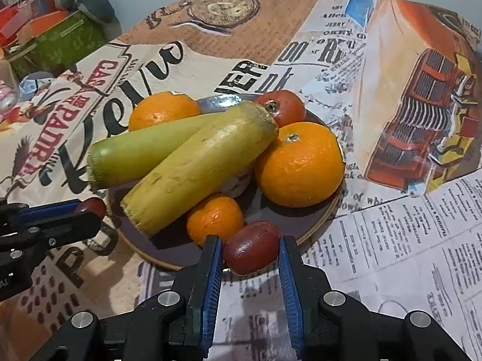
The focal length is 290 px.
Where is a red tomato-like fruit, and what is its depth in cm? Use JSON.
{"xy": [285, 107], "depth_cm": 22.0}
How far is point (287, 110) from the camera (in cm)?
21.8
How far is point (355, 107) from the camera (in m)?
0.263
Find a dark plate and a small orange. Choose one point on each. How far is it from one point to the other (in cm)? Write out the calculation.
Dark plate: at (172, 250), depth: about 18.0 cm
Small orange: at (300, 169), depth: about 17.3 cm
Offset in the image plane: about 9.8 cm
Depth offset = 18.0 - 17.3 = 0.7 cm
Straight-line distance = sqrt(offset in the image plane^2 + depth offset^2) = sqrt(9.8^2 + 0.7^2) = 9.8 cm
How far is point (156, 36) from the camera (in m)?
0.433
